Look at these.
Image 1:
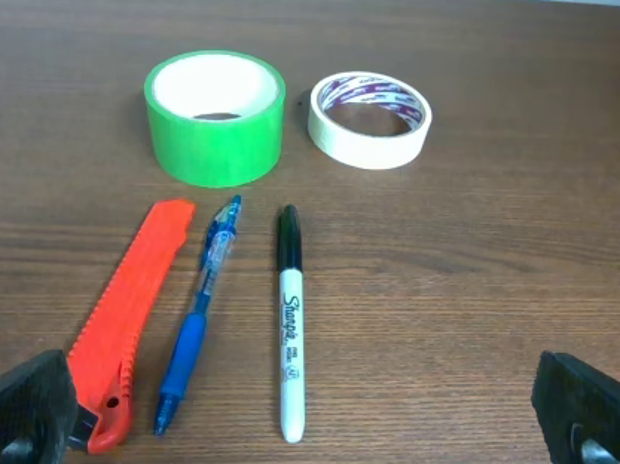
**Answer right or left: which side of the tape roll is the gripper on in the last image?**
right

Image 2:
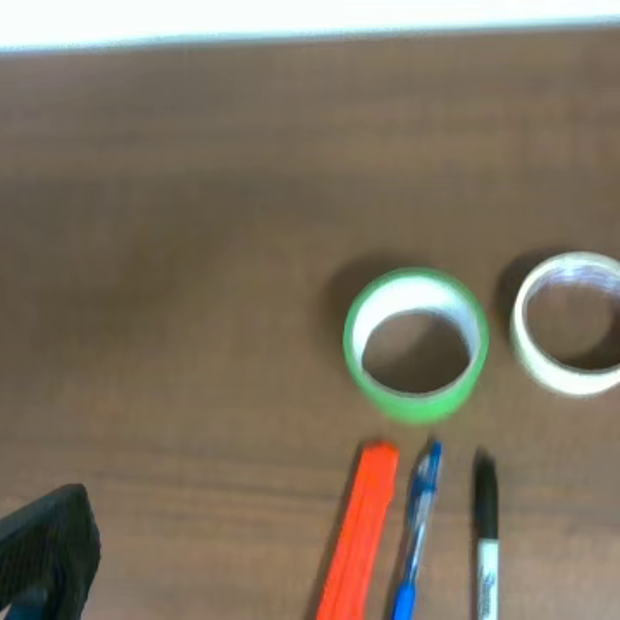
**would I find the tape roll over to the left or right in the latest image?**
right

